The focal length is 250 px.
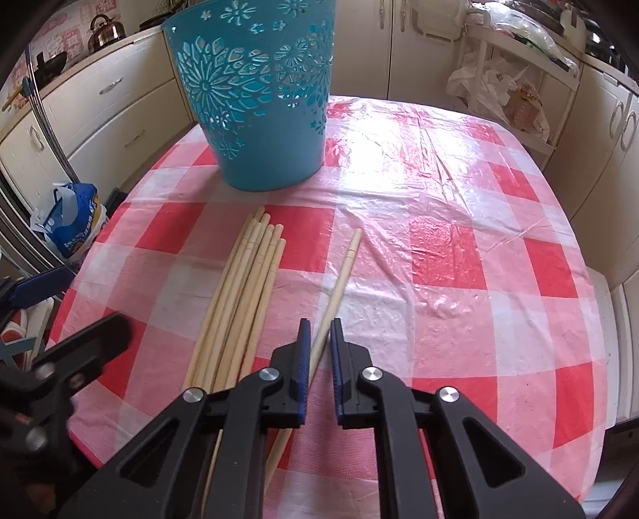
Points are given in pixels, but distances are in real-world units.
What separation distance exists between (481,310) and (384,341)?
68 millimetres

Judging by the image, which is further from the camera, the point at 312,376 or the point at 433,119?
the point at 433,119

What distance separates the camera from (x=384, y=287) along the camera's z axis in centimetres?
14.3

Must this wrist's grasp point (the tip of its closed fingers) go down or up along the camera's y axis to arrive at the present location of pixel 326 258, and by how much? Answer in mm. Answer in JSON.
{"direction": "up", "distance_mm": 42}

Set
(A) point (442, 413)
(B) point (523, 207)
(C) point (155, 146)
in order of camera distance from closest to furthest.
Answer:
(A) point (442, 413), (B) point (523, 207), (C) point (155, 146)

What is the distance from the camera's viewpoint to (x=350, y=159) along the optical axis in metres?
0.22

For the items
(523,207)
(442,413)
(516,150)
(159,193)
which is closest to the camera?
(442,413)

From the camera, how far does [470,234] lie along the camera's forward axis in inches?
6.36

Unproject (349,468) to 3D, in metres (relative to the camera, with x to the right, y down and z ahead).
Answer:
(0.013, 0.097, 0.088)

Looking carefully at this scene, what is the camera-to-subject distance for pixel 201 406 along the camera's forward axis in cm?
6.1

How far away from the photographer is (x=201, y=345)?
0.415 feet

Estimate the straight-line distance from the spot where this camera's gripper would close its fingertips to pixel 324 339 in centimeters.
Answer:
0.3

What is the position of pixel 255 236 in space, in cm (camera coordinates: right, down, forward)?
(-4.6, -2.1, 16.7)

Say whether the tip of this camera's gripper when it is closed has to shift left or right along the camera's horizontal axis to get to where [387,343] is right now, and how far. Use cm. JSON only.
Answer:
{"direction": "right", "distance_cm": 3.5}

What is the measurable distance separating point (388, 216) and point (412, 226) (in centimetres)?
1.9

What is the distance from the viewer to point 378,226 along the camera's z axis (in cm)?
16.9

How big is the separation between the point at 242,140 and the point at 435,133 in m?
0.23

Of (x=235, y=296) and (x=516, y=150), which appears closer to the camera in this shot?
(x=235, y=296)

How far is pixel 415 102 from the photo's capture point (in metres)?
0.75

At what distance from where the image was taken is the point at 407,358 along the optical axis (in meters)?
0.12

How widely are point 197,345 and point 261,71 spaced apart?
6.51 inches

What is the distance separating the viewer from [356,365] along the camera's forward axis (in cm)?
8.9

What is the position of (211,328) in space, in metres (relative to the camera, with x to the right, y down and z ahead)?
(-0.064, 0.036, 0.132)

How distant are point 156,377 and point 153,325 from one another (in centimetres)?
3.6

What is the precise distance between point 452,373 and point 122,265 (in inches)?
9.96

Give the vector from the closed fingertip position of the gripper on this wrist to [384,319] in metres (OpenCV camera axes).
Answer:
(0.034, -0.007, 0.003)
